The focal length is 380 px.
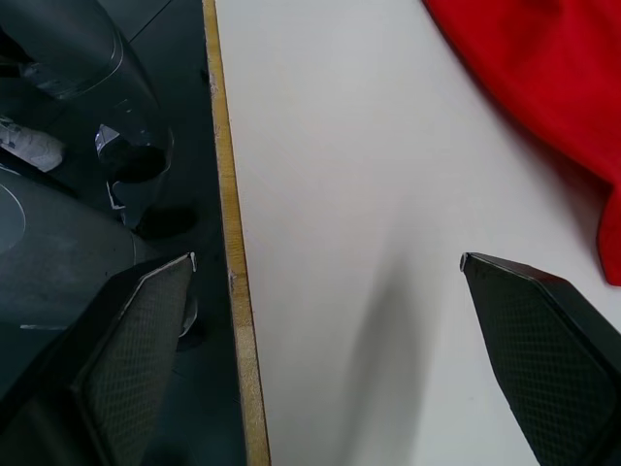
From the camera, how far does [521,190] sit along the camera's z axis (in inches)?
5.68

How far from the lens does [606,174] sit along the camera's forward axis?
0.15 meters

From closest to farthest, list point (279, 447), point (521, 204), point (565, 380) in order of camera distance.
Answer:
point (565, 380) → point (279, 447) → point (521, 204)

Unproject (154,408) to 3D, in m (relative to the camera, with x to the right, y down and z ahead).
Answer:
(-0.031, 0.035, 0.074)

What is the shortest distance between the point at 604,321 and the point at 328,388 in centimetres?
7.0

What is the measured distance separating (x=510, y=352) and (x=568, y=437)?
0.061 feet

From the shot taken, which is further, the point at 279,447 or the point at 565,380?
the point at 279,447

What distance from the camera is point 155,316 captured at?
7.7 cm

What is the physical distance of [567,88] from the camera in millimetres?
171

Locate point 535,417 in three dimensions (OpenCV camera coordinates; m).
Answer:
(0.042, 0.035, 0.070)

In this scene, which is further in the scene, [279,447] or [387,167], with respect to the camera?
[387,167]

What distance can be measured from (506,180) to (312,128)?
0.08 meters

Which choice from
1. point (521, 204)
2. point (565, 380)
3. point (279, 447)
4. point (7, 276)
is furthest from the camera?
point (7, 276)

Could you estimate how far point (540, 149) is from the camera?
15.7 centimetres

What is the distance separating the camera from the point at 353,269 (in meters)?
0.12

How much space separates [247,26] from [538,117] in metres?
0.13

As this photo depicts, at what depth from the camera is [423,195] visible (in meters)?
0.14

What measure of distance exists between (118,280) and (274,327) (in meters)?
0.05

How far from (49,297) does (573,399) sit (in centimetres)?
30.7

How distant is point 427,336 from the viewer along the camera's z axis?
0.12 metres

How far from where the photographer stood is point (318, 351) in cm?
11.2

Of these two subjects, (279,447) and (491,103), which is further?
(491,103)

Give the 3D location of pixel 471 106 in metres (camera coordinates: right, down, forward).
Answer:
(0.067, -0.052, 0.160)
